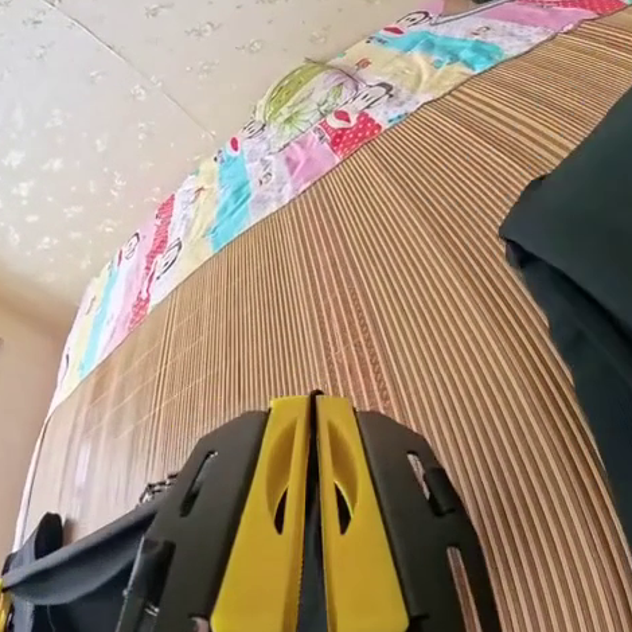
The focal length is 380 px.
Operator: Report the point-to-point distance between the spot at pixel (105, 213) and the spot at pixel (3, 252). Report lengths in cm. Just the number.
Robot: 56.6
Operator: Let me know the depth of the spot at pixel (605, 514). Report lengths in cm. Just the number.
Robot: 16.3
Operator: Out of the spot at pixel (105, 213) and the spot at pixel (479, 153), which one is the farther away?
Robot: spot at pixel (105, 213)
